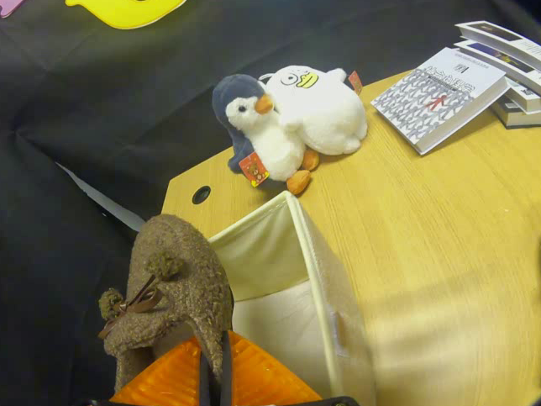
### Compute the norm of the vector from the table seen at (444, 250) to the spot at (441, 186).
around 4.4 inches

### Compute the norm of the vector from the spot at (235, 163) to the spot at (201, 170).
around 13.2 inches

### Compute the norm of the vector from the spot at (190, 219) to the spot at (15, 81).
around 30.0 inches

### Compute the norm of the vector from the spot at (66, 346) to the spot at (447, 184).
around 38.4 inches

